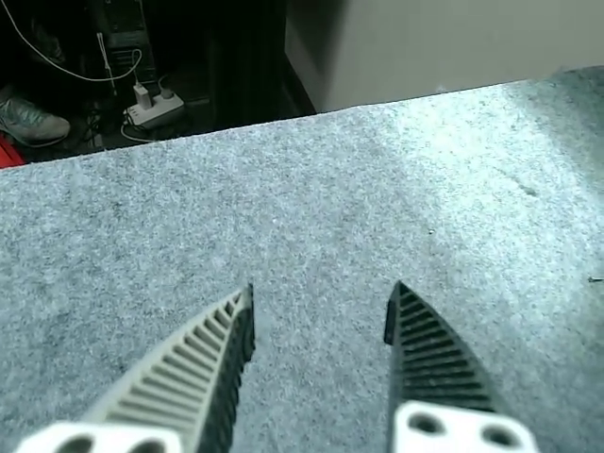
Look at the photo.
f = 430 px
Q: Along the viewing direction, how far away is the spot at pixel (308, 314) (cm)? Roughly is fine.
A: about 24 cm
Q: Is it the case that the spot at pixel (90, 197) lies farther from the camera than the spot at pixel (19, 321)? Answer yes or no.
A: yes
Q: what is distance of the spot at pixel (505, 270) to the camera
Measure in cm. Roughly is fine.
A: about 27 cm
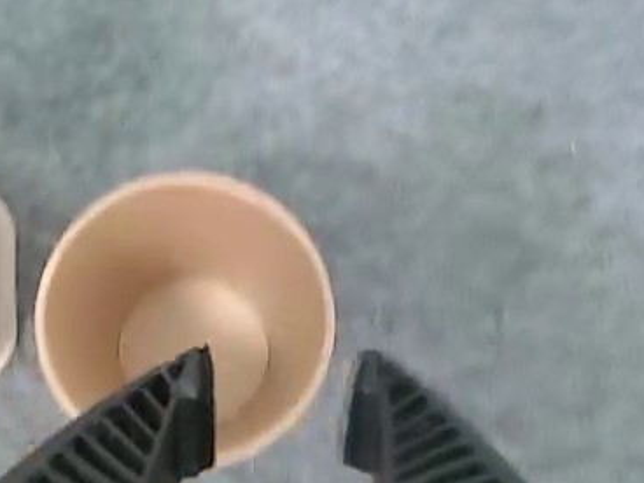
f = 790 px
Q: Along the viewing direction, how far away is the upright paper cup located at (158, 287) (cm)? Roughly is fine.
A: about 28 cm
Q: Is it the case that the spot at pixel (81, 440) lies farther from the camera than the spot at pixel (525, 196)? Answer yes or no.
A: no
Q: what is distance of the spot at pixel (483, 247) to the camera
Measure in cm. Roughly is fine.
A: about 30 cm
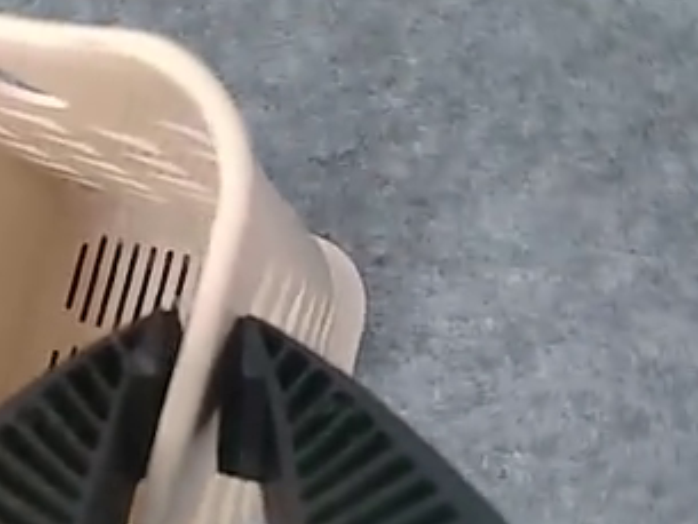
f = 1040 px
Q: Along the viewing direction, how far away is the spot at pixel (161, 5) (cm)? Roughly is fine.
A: about 27 cm
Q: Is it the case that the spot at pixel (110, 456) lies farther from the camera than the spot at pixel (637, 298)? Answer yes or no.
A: no
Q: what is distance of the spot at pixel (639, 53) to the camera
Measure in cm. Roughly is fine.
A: about 25 cm
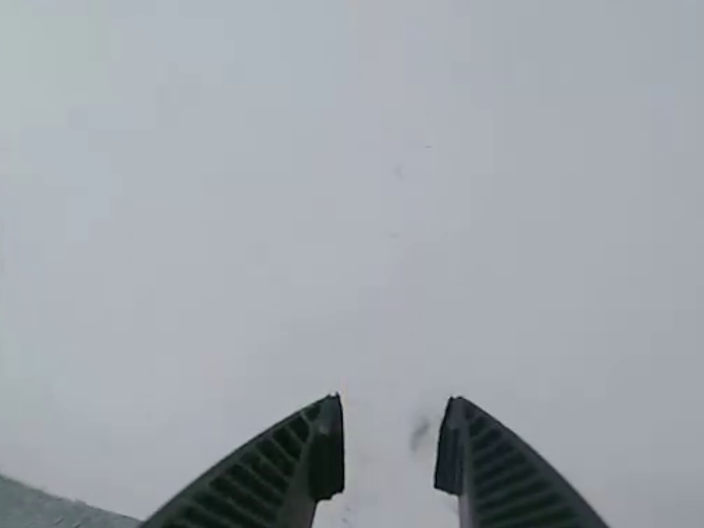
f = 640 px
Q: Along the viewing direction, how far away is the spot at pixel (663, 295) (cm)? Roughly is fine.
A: about 31 cm
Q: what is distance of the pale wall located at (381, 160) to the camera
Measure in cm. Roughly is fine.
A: about 34 cm
